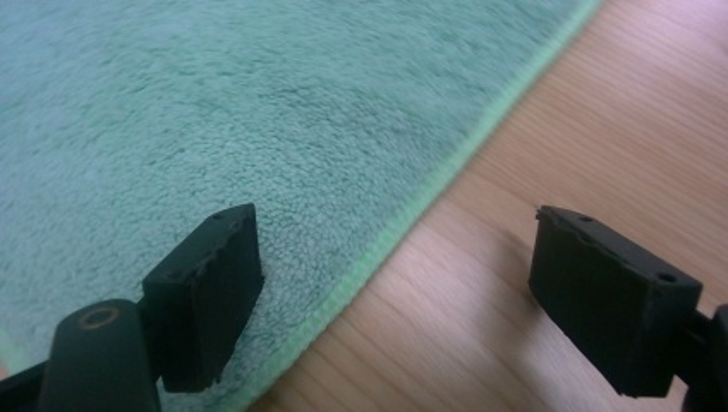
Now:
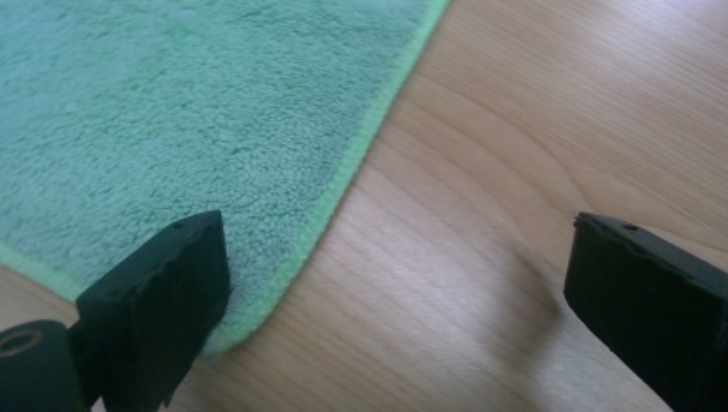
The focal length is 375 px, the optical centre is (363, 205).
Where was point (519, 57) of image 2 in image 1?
[575, 138]
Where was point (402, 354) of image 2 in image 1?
out of view
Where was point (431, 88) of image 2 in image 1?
[478, 178]
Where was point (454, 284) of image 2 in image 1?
moved
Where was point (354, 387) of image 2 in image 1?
out of view
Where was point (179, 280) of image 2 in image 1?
on the gripper
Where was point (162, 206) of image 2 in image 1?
hidden
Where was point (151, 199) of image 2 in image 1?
hidden
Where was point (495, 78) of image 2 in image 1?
[548, 164]
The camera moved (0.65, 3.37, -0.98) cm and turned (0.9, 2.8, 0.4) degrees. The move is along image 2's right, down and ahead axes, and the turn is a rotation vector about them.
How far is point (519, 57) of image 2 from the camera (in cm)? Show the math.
Same point in image 1: (575, 138)
Lens distortion: small
Without the rotation = (575, 138) rotated by (-0.9, -2.8, -0.4) degrees = (550, 144)
Parallax in y = 144 − 57 = 87 px
Pixels from centre = 144 − 205 = -61 px
Depth = (focal length × move down − pixels from centre × move ahead) / parallax = (375 × 3.37 − (-61) × (-0.98)) / 87 = (1263.75 − 59.78) / 87 = 1203.97 / 87 = 13.8 cm
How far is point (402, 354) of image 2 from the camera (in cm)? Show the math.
Same point in image 1: out of view, so can't triangulate
Estimated depth ≈ 9.7 cm
